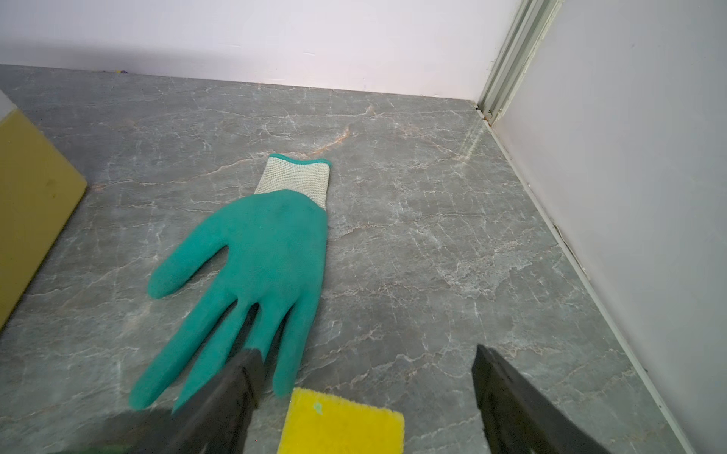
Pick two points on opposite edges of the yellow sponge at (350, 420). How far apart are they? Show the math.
Physical size ≈ 6.9 cm
Edges: (285, 420), (404, 420)
Size in the image = 404 - 285 = 119 px
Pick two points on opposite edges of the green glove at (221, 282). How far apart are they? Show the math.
Physical size ≈ 12.0 cm
Edges: (154, 271), (319, 299)
Size in the image = sqrt((319 - 154)^2 + (299 - 271)^2) = 167 px
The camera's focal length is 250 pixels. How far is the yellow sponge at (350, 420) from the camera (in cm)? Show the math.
Depth = focal length * physical size / size in the image = 250 * 6.9 / 119 = 14.5 cm
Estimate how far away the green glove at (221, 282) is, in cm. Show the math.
Depth = focal length * physical size / size in the image = 250 * 12.0 / 167 = 18.0 cm
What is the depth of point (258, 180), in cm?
27.0
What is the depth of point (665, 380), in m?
0.198
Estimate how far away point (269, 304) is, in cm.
17.6
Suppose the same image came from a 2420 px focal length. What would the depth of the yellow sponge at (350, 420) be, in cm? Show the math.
Depth = focal length * physical size / size in the image = 2420 * 6.9 / 119 = 140.3 cm
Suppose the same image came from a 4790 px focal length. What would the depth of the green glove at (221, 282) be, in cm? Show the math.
Depth = focal length * physical size / size in the image = 4790 * 12.0 / 167 = 344.2 cm
